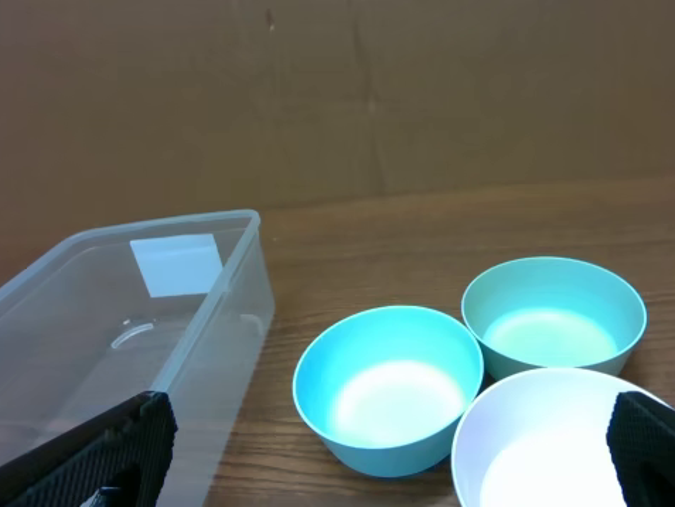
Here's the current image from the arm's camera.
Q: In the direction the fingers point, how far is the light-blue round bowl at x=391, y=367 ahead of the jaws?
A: 0.204 meters
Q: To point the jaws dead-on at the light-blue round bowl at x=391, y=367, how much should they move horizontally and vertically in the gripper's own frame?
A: right 0.003 meters and down 0.151 meters
